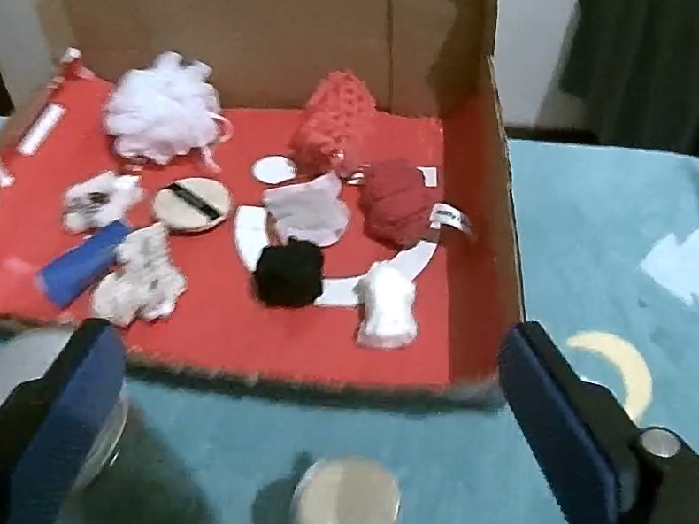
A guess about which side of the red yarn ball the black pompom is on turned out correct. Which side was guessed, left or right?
Left.
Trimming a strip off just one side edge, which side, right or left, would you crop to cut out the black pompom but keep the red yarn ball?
Left.
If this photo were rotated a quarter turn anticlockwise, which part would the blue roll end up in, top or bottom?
Bottom.
